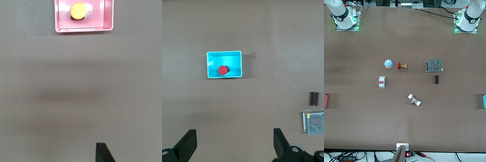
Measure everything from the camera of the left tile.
three-part gripper move to the round yellow-orange push button at (78, 10):
Right 67 mm, up 192 mm, forward 294 mm.
